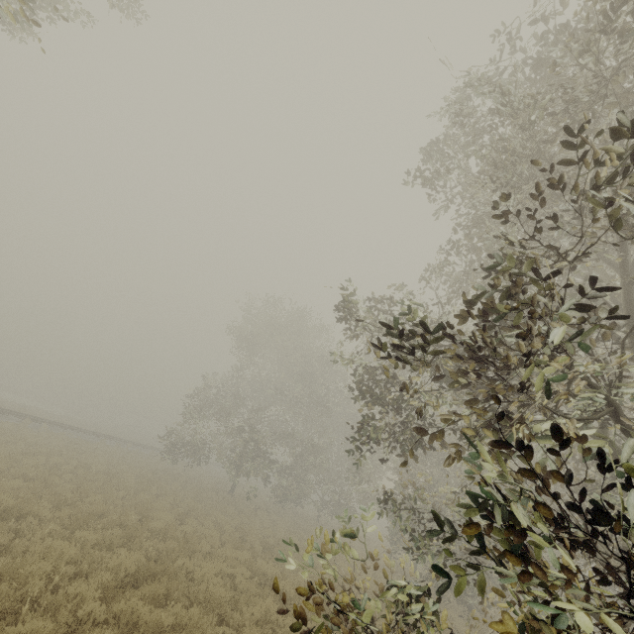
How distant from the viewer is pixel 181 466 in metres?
32.6

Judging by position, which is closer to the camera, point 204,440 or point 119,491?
point 119,491

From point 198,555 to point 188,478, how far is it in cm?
1524

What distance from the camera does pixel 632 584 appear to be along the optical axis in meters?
1.93

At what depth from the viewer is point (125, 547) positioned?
961 cm

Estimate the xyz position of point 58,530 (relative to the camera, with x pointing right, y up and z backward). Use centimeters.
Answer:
(-682, -565, -838)

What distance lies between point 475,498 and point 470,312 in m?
1.48

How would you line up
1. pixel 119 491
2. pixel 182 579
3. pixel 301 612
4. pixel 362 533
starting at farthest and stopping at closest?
1. pixel 362 533
2. pixel 119 491
3. pixel 182 579
4. pixel 301 612

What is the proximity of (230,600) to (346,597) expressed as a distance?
7.71 m

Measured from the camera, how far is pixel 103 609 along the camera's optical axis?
19.1 ft

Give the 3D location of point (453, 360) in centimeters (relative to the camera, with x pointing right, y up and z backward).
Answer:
(160, -51, -372)

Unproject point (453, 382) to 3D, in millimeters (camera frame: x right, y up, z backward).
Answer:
(1622, -785, -3775)

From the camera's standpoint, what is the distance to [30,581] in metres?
5.74

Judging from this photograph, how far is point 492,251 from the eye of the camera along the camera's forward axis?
8.77 meters

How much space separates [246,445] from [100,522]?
39.8ft

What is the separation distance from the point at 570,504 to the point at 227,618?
29.9 feet

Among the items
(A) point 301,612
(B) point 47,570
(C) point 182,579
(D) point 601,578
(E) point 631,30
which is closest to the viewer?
(D) point 601,578

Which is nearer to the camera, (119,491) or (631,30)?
(631,30)

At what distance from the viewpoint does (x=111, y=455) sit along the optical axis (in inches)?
913

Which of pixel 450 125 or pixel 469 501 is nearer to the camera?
pixel 469 501

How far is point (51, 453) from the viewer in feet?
56.2

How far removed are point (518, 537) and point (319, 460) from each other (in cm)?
2480

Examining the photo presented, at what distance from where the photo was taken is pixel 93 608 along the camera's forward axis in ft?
19.9
